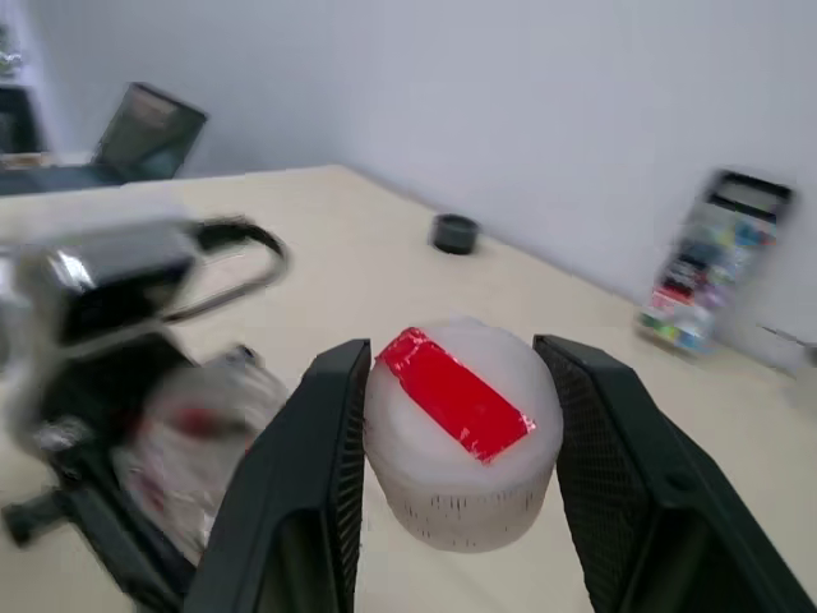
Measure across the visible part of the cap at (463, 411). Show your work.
Physical size ≈ 4.2 cm
Edge pixels: (463, 319), (463, 552)
Size in pixels = 552 − 319 = 233 px
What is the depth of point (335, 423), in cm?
6.9
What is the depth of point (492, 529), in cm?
8.4
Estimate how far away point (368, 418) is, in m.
0.088
